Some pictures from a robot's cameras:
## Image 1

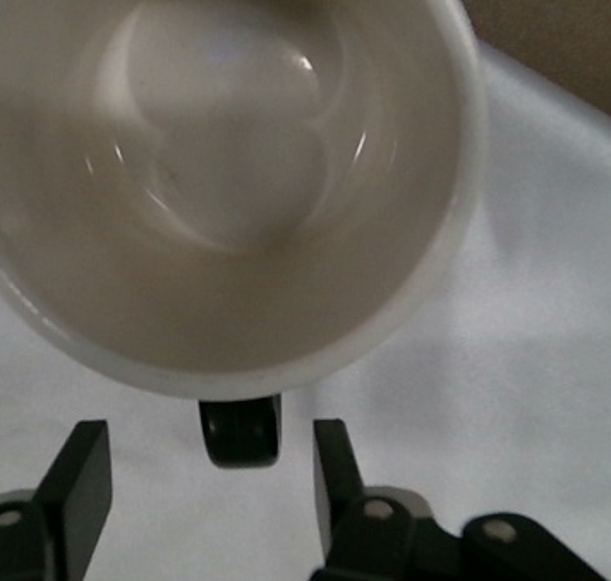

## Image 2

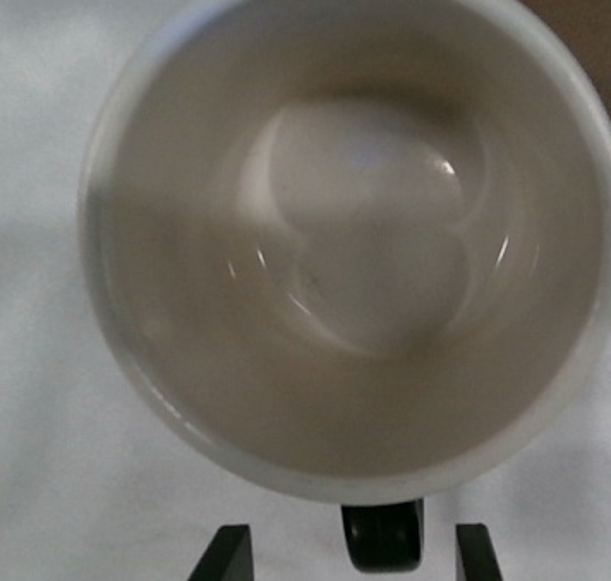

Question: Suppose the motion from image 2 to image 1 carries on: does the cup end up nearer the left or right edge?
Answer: Left

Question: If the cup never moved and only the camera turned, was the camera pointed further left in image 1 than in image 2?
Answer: No

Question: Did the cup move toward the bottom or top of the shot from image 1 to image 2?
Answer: Bottom

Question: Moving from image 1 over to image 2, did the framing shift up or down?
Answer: Up

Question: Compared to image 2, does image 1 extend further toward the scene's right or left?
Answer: Right

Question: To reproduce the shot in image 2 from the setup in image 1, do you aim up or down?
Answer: Up

